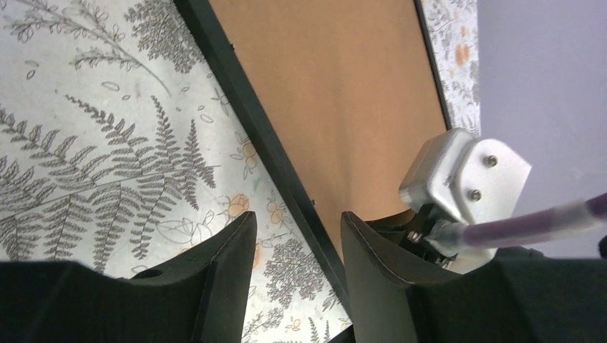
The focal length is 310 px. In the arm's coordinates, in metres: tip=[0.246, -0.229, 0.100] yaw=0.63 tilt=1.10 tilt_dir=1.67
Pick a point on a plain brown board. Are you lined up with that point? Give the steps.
Plain brown board: pixel (331, 53)
Where the gripper would land if lowered vertically: (207, 201)
Error right in the image ≈ 0.122 m
Error up in the image ≈ 0.135 m
Image right, in the arm's axes = (cos(yaw), sin(yaw)) = (cos(0.63), sin(0.63)) = (0.808, 0.589)
Image up, in the arm's axes = (-sin(yaw), cos(yaw)) = (-0.589, 0.808)
Move = error right × image right + error up × image up = 0.122 × (0.808, 0.589) + 0.135 × (-0.589, 0.808) = (0.019, 0.181) m
New position = tip + move = (0.246, -0.229) + (0.019, 0.181) = (0.265, -0.048) m
Length of the move = √(0.019² + 0.181²) = 0.182 m
Lined up (within 0.02 m)? 0.182 ≥ 0.02, so no
